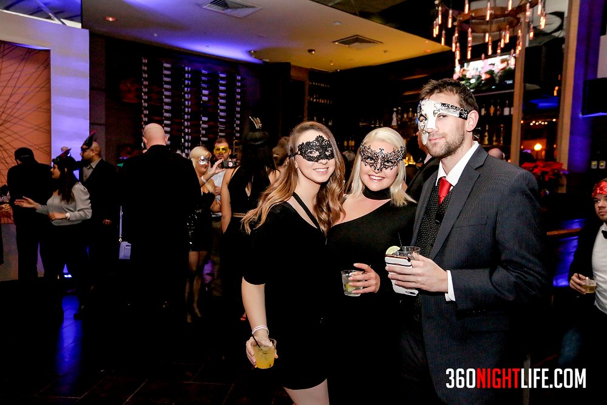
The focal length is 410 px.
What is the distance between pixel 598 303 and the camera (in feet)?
8.66

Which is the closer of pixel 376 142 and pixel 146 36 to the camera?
pixel 376 142

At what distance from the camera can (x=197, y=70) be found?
7.71m

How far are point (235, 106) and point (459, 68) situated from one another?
4257mm

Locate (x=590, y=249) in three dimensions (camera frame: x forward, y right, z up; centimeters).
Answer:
(272, 193, -32)

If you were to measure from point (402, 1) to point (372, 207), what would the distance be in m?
4.96

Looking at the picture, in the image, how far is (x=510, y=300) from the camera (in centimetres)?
138

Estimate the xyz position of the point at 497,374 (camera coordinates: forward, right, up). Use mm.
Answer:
(1472, 704, -626)

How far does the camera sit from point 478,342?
150 cm

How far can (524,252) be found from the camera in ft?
4.49

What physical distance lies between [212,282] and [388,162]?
3.31 meters

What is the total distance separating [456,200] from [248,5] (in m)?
4.60

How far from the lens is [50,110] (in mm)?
5789

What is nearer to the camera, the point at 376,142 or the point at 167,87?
the point at 376,142

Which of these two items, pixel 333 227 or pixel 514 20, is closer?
pixel 333 227

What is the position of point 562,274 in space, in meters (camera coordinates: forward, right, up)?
(3.98, 2.55, -0.70)

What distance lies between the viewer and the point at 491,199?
1.44 metres

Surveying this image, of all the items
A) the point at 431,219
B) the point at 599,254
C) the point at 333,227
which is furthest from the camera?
the point at 599,254

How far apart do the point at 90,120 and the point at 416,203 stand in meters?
6.30

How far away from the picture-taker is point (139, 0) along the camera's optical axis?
16.7 feet

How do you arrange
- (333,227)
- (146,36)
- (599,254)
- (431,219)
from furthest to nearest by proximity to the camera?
1. (146,36)
2. (599,254)
3. (333,227)
4. (431,219)

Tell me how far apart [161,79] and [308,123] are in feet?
20.4

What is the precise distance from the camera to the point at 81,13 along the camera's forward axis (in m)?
5.52
